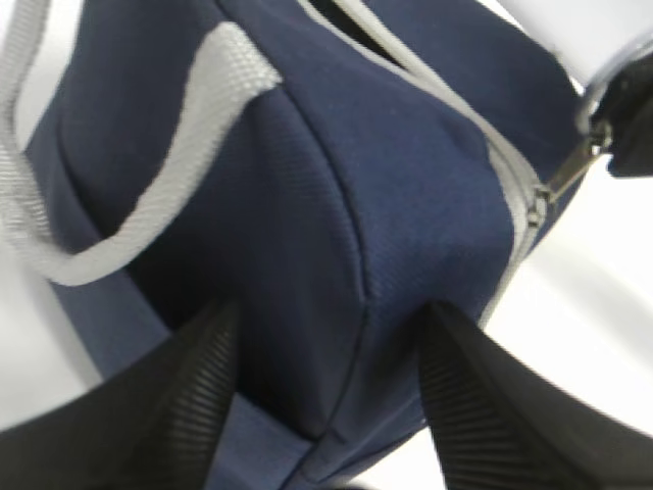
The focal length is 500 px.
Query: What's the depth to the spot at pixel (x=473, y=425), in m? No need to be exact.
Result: 0.09 metres
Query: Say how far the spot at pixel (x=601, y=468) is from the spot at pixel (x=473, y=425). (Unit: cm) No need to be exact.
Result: 3 centimetres
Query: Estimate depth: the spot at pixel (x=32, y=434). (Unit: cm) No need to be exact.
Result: 7 centimetres
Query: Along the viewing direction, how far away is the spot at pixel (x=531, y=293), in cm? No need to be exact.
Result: 42 centimetres
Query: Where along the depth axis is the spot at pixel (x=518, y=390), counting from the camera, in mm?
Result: 82 millimetres
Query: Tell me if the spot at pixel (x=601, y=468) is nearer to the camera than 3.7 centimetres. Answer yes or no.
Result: No
